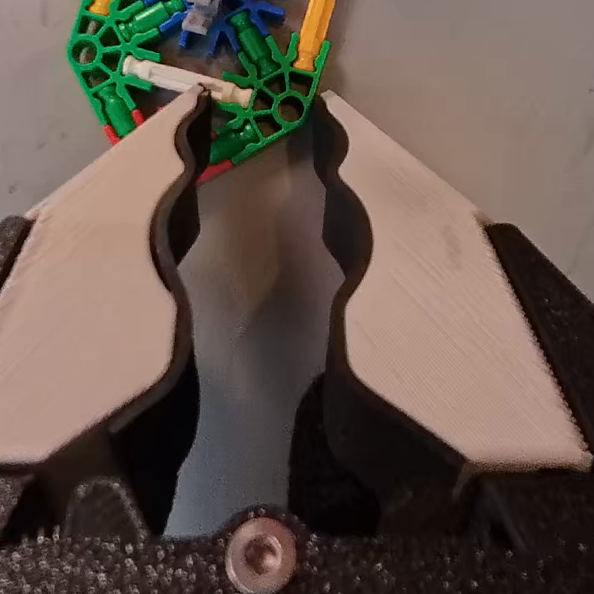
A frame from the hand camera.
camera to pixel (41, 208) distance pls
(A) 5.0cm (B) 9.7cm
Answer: (B) 9.7cm
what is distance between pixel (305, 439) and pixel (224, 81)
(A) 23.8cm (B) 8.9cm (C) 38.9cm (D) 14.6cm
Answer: (B) 8.9cm
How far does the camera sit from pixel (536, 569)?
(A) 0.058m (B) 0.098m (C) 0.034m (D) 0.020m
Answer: (A) 0.058m
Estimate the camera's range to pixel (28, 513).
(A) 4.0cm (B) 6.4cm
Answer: (B) 6.4cm
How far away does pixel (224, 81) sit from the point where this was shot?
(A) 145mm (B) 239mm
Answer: (A) 145mm
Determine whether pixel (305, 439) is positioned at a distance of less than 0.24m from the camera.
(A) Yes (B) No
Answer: (A) Yes
